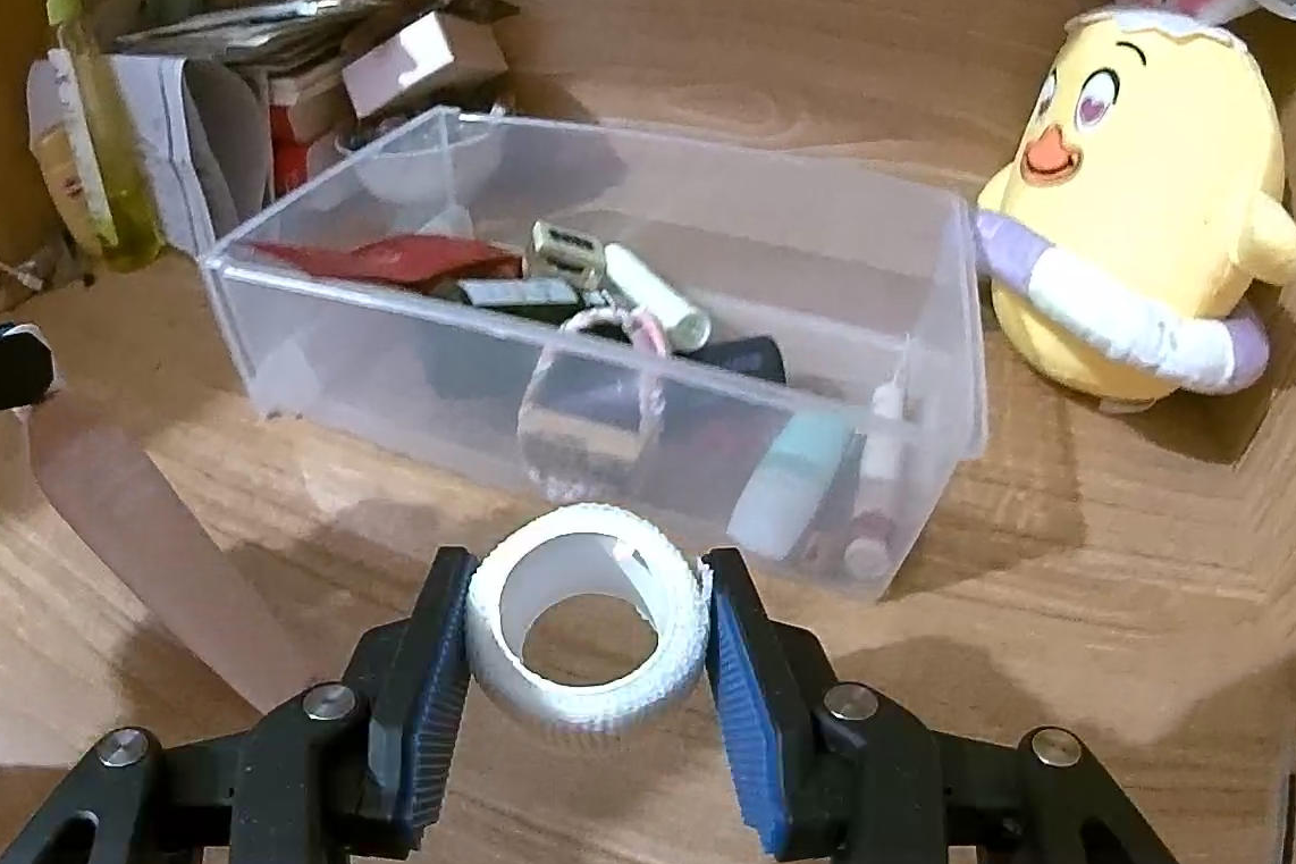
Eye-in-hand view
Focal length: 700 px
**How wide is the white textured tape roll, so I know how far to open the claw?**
around 3.7 centimetres

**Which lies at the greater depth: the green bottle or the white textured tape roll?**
the green bottle

